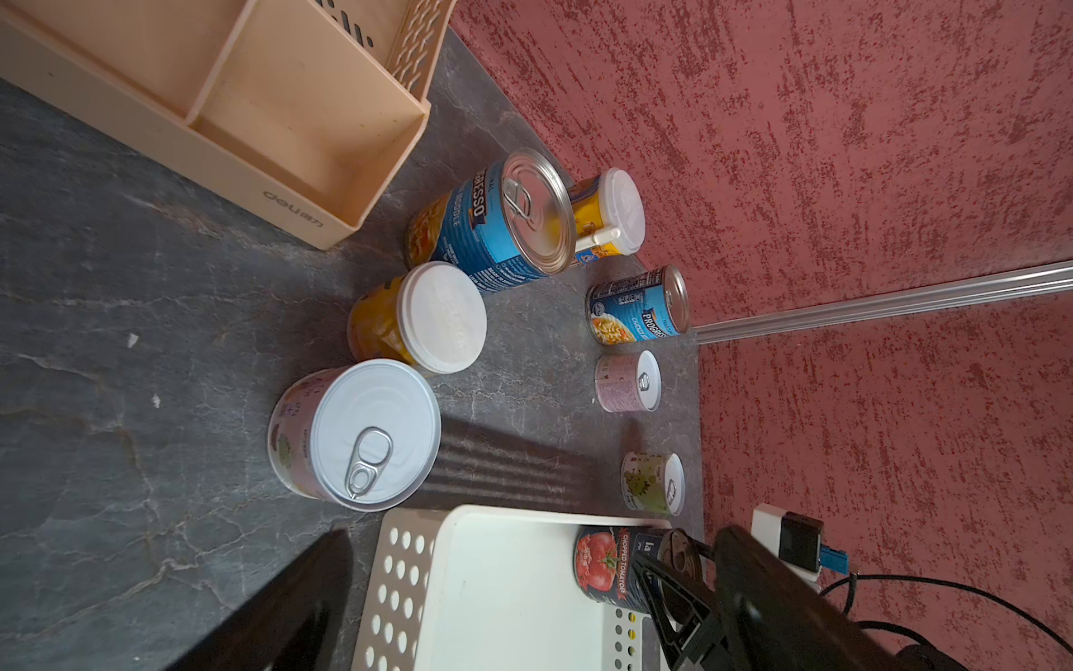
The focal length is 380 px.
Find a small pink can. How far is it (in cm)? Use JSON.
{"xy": [627, 373], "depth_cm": 48.5}
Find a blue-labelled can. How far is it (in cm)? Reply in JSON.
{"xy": [497, 227], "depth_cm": 24.6}
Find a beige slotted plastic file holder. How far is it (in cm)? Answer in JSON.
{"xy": [247, 91], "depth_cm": 22.0}
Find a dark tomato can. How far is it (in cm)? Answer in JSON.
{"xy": [605, 546], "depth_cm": 39.2}
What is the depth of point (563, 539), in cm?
40.5
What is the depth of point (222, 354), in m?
0.206
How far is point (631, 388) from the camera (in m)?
0.480
